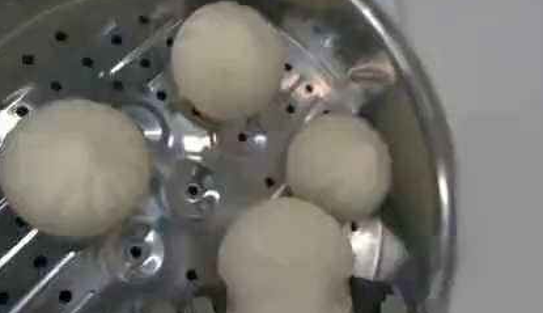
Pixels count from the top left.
Question: Is the camera closer to the surface at (453, 32) than to the perforated tray located at (46, 296)? True or false?
Answer: False.

Question: Is the camera closer to the surface at (149, 130) than to the surface at (54, 263)? True or false?
Answer: False.

Question: Is the camera closer to the surface at (516, 143) than to the surface at (242, 29)? True or false?
Answer: False.

Question: Is the camera closer to the surface at (458, 117) than to the surface at (419, 181)? True or false?
Answer: False.

